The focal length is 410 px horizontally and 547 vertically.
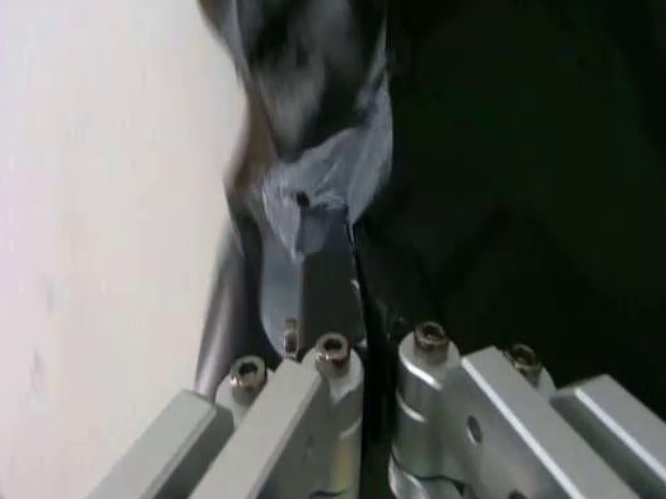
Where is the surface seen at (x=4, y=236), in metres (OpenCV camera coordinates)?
(-0.327, -0.010, 0.388)

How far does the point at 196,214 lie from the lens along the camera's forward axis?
0.29m

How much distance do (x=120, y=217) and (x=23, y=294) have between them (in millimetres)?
186

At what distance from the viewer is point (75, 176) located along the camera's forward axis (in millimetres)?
324

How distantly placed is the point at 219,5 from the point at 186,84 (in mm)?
83

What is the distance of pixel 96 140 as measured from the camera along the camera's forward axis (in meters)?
0.30

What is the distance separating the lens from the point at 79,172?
1.053ft

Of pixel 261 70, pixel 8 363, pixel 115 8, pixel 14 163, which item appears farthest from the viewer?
pixel 8 363

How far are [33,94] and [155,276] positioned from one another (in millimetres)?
144

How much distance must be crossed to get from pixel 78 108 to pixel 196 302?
14.2 cm

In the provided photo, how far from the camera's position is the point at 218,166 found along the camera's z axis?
272 mm

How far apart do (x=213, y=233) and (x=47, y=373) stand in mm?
303

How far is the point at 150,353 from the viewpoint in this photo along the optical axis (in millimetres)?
367

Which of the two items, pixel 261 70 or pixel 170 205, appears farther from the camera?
pixel 170 205

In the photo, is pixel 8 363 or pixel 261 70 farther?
pixel 8 363

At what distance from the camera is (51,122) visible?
1.024 ft

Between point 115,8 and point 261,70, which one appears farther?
point 115,8

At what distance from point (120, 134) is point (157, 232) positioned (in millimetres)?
60

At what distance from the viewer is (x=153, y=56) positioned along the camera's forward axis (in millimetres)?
260

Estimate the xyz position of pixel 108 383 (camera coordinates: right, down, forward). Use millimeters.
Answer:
(-230, 103, 410)

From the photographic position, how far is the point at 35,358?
0.45 metres

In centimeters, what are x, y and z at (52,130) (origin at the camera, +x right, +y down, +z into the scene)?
(-22.5, -7.2, 31.5)

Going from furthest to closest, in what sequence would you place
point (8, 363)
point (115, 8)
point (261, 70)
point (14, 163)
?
point (8, 363), point (14, 163), point (115, 8), point (261, 70)
